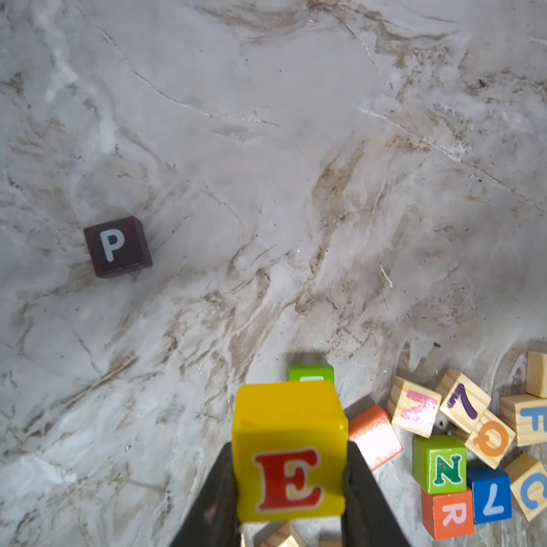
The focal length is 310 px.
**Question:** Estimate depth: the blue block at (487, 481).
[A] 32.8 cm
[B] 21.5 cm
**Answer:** [B] 21.5 cm

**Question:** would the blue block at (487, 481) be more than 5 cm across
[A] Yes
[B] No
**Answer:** [B] No

